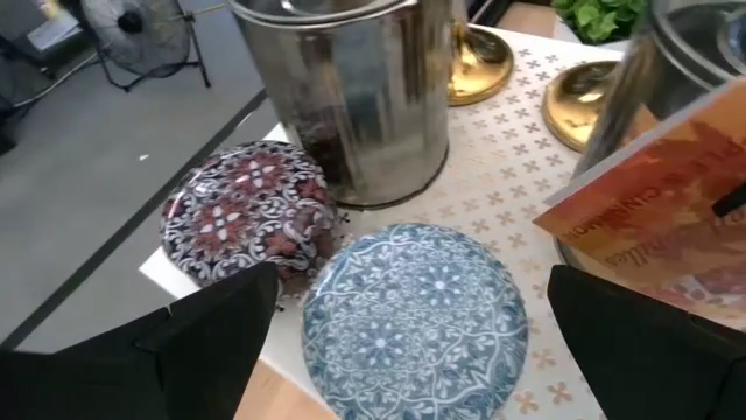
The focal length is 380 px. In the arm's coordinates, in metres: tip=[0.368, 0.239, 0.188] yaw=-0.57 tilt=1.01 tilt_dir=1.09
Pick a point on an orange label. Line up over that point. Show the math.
Orange label: at (675, 222)
Going straight down, the gripper lands at: (411, 279)
Error right in the picture ≈ 0.059 m
Error up in the picture ≈ -0.003 m
Picture right, in the arm's axes = (cos(yaw), sin(yaw)) = (cos(-0.57), sin(-0.57)) = (0.842, -0.540)
Picture up, in the arm's axes = (-sin(yaw), cos(yaw)) = (0.540, 0.842)
Move = error right × picture right + error up × picture up = 0.059 × (0.842, -0.540) + (-0.003) × (0.540, 0.842) = (0.048, -0.034) m
Target = tip + move = (0.368, 0.239) + (0.048, -0.034) = (0.416, 0.205) m
Distance to move = √(0.048² + (-0.034)²) = 0.059 m
Already lined up (within 0.02 m)? 0.059 ≥ 0.02, so no
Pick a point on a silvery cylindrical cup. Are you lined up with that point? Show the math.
Silvery cylindrical cup: at (349, 95)
Going straight down, the gripper lands at: (411, 279)
Error right in the picture ≈ -0.016 m
Error up in the picture ≈ 0.056 m
Picture right, in the arm's axes = (cos(yaw), sin(yaw)) = (cos(-0.57), sin(-0.57)) = (0.842, -0.540)
Picture up, in the arm's axes = (-sin(yaw), cos(yaw)) = (0.540, 0.842)
Move = error right × picture right + error up × picture up = -0.016 × (0.842, -0.540) + 0.056 × (0.540, 0.842) = (0.017, 0.056) m
Target = tip + move = (0.368, 0.239) + (0.017, 0.056) = (0.385, 0.295) m
Distance to move = √(0.017² + 0.056²) = 0.059 m
Lined up (within 0.02 m)? 0.059 ≥ 0.02, so no
